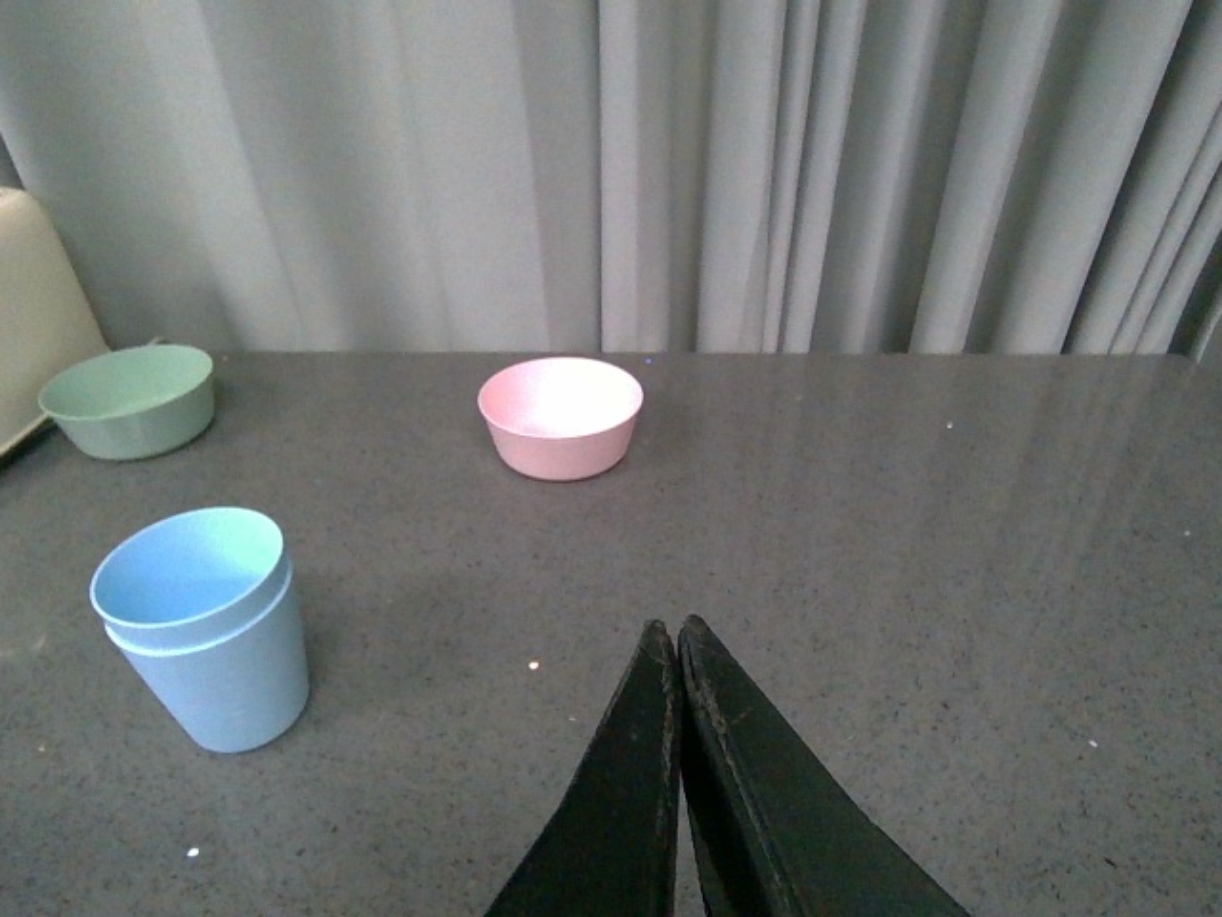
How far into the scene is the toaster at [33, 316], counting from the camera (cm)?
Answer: 60.3
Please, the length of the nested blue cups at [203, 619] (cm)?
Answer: 11.3
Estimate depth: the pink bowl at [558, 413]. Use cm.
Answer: 61.2
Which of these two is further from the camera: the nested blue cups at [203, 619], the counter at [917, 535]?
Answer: counter
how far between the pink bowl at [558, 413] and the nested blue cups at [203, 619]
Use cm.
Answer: 34.9
